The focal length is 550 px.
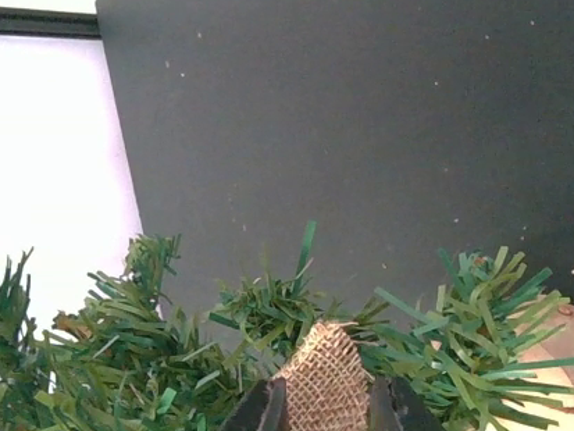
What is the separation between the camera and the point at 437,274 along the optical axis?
0.35 meters

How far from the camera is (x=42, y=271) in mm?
747

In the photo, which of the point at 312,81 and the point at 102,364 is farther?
the point at 312,81

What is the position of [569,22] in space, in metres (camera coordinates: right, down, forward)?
(0.140, -0.095, 0.261)

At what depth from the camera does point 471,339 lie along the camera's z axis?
10.9 centimetres

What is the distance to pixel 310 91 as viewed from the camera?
1.420 feet

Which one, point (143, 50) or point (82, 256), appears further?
point (82, 256)

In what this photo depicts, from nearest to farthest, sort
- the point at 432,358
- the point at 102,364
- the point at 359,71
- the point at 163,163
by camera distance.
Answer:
the point at 432,358
the point at 102,364
the point at 359,71
the point at 163,163

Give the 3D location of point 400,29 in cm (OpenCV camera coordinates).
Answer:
(7.4, -12.0, 34.8)

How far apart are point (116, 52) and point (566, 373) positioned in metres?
0.70

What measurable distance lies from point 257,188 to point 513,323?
16.30 inches

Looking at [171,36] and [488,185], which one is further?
[171,36]

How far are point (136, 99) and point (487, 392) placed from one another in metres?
0.68

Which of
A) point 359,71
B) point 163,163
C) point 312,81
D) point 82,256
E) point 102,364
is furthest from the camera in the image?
point 82,256

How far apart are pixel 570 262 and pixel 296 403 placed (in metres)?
0.23

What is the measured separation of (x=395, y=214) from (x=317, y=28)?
0.16 metres

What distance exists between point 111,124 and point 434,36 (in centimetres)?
62.6

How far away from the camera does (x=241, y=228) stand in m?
0.55

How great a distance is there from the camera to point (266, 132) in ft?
1.61

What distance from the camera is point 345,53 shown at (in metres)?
0.39

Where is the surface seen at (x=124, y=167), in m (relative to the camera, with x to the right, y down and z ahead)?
(-0.246, -0.073, 0.840)

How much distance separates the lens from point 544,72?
27.5cm

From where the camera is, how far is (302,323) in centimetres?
12.2
